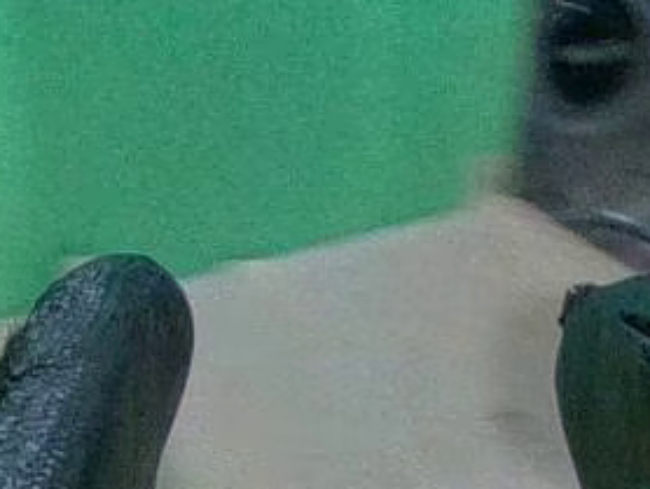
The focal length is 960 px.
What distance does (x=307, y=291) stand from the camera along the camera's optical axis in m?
0.45

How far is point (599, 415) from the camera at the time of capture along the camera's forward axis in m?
0.09

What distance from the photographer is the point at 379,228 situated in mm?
501

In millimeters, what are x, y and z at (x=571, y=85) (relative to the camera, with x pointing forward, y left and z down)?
(816, -209, -135)

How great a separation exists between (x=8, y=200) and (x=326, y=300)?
0.15m

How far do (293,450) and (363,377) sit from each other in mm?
53

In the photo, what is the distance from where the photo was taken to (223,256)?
0.48m

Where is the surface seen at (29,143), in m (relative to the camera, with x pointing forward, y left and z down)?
(0.415, 0.130, -0.044)

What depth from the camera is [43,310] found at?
0.276ft

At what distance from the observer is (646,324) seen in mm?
83

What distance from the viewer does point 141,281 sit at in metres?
0.09

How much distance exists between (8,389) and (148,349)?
0.02m

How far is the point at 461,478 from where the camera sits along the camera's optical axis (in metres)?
0.33

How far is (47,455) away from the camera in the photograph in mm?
65

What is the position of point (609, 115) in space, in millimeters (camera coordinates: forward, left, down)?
(835, -247, -112)

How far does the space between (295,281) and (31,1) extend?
17.2cm
